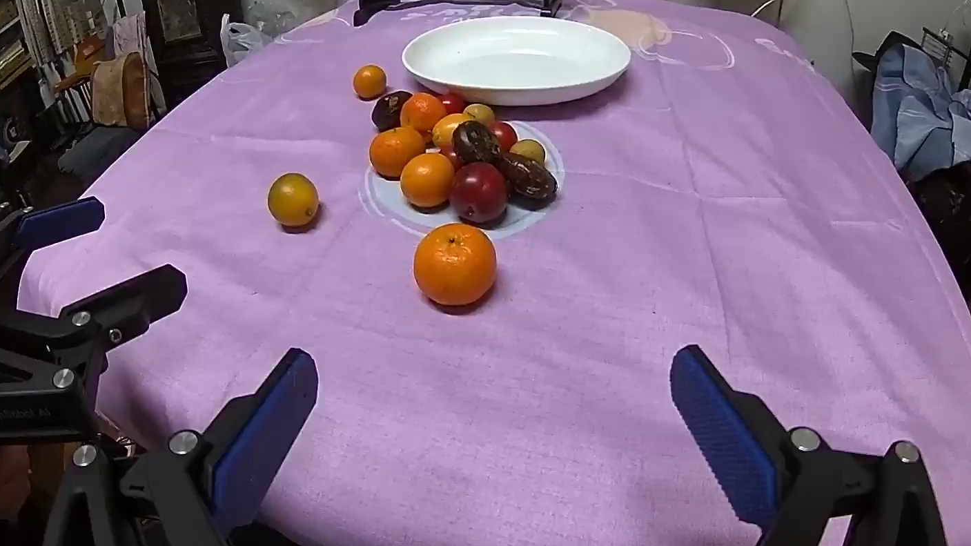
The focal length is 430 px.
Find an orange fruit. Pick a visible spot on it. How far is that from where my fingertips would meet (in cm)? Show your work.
Where the fingertips would meet: pixel (499, 347), depth ≈ 12.9 cm
Orange fruit: pixel (453, 260), depth ≈ 21.7 cm
Forward = object depth - fingertip depth = 21.7 - 12.9 = 8.8 cm
Right of the fingertips ≈ -2.3 cm
Down from the fingertips ≈ -2.1 cm
Distance = √(forward² + right² + down²) = √(8.8² + (-2.3)² + (-2.1)²) = 9.3 cm
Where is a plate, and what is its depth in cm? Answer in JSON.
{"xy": [499, 61], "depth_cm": 48.5}
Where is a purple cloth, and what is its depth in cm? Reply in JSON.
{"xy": [503, 460], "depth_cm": 16.4}
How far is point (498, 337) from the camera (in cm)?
21.5
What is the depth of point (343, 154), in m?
0.353
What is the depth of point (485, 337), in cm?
21.6
